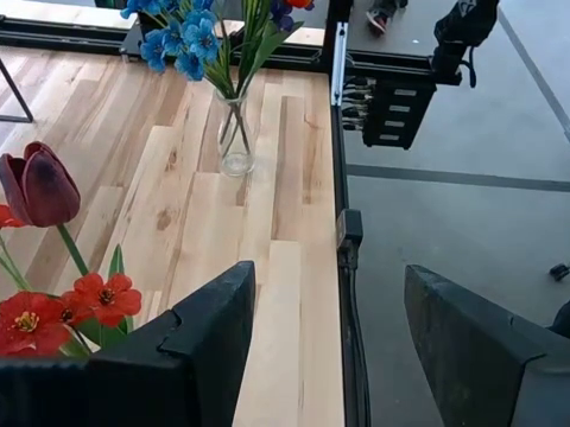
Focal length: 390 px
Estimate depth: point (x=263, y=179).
Estimated at 61.8 cm.

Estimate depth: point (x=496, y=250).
Estimated at 158.7 cm.

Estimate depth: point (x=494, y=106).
Estimated at 222.4 cm.

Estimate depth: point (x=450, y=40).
Estimated at 74.4 cm.

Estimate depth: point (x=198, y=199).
Estimated at 58.7 cm.

